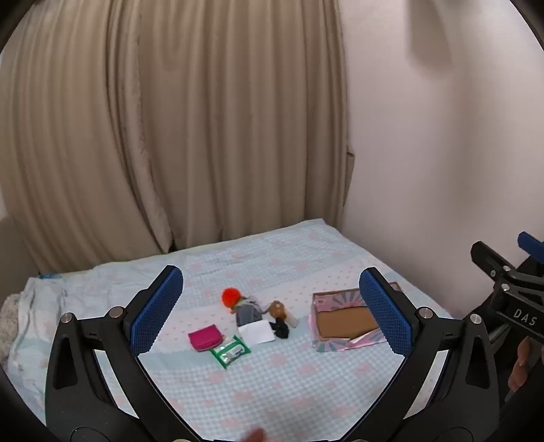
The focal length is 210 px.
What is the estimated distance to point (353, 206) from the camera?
1.183 meters

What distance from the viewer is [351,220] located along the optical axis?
1229mm

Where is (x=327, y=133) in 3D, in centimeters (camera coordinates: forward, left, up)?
(108.0, -30.6, 42.4)

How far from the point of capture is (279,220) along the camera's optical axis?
120.2cm

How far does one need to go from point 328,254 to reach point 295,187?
1.361 ft

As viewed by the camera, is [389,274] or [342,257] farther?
[342,257]

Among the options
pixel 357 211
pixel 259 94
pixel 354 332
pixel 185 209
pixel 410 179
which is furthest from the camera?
pixel 357 211

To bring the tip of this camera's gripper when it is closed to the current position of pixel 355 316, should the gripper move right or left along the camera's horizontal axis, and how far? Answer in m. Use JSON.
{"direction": "right", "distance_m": 0.288}

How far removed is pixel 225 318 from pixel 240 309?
8.4cm

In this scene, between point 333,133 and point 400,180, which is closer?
point 400,180

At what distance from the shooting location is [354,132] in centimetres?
102.6

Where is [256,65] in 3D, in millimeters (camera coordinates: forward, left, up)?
(819, 71, 684)

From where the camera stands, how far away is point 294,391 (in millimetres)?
415

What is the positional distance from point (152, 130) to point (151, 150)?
3.93 inches

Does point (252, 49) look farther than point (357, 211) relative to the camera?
No

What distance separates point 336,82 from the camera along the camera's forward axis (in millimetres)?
942

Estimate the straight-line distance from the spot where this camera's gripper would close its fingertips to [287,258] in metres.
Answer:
0.861

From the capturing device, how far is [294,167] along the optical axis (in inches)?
44.01

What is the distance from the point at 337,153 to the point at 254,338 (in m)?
1.009

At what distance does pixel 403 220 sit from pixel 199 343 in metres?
0.973

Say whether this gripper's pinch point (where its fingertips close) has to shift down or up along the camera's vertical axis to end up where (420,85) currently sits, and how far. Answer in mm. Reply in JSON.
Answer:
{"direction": "up", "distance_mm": 529}

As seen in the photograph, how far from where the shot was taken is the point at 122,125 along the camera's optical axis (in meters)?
0.768

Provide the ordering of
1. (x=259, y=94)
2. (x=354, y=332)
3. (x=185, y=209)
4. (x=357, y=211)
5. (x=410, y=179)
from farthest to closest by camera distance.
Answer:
1. (x=357, y=211)
2. (x=185, y=209)
3. (x=259, y=94)
4. (x=410, y=179)
5. (x=354, y=332)

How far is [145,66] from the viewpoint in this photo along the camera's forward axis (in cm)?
70.2

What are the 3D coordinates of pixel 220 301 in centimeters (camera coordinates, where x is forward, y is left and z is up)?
(75.9, 20.4, -35.8)

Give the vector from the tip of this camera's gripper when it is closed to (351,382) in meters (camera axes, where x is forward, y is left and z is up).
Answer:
(0.277, -0.221, -0.443)

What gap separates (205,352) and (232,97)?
40.45 inches
